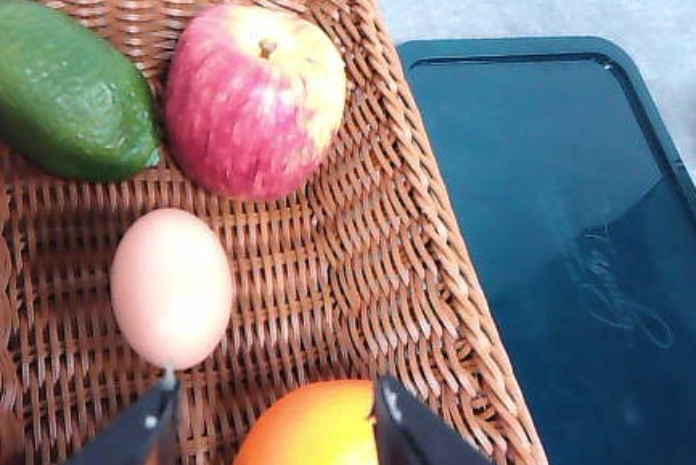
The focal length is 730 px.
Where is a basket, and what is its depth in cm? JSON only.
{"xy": [4, 358], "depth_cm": 25.8}
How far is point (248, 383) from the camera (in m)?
0.286
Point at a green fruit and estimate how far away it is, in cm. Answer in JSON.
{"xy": [40, 79], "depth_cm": 25.9}
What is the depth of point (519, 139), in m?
0.393
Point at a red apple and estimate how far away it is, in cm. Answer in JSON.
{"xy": [254, 103], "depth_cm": 26.1}
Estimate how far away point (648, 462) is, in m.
0.327
